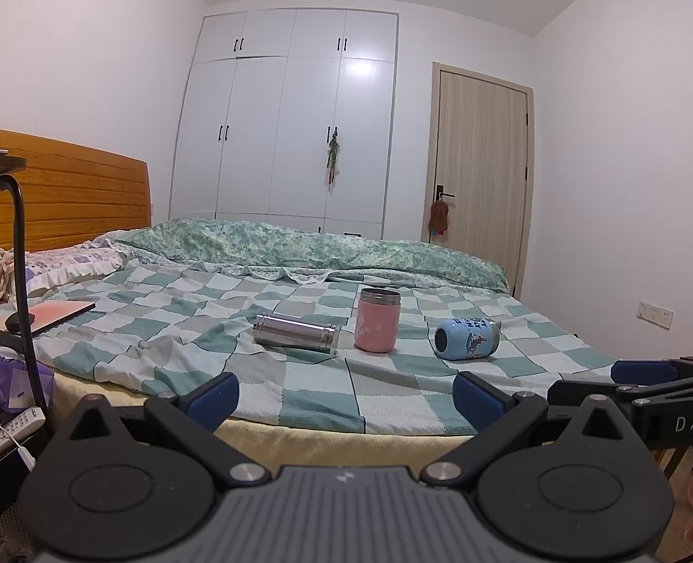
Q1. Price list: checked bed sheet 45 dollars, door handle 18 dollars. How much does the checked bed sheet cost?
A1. The checked bed sheet costs 45 dollars.

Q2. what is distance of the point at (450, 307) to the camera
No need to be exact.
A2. approximately 1021 millimetres

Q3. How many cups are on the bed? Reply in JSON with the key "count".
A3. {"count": 3}

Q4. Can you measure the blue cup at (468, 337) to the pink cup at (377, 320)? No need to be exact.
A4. approximately 172 millimetres

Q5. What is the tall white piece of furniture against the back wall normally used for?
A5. It is normally used for storing clothes and other household things.

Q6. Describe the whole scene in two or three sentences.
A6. This is a bedroom with a bed covered in a green, grey and white checked sheet, and some cups are resting on it. Behind the bed are a tall white wardrobe and a closed wooden door. Black gripper parts fill the bottom of the view.

